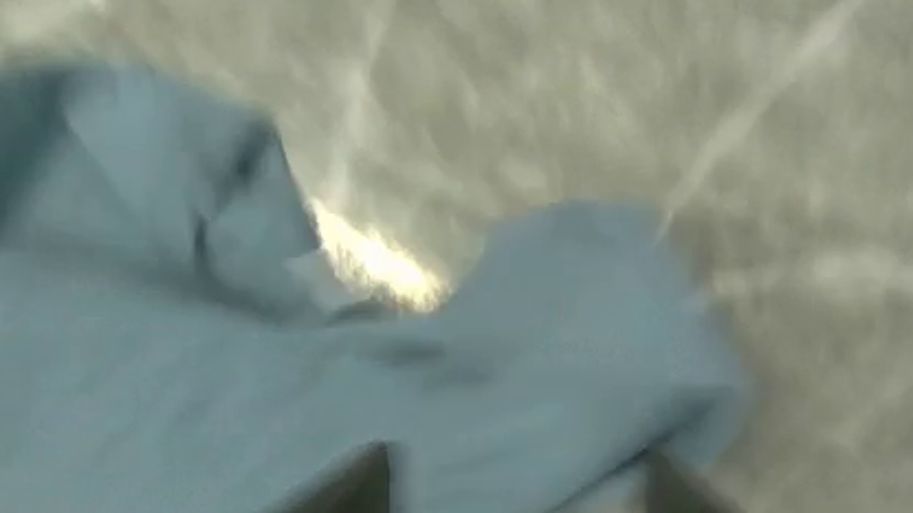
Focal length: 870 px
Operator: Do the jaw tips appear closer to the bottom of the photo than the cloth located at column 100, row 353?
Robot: yes
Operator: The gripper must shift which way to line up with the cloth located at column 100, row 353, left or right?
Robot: left
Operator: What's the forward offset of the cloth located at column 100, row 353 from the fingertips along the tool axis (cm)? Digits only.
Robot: 12.7
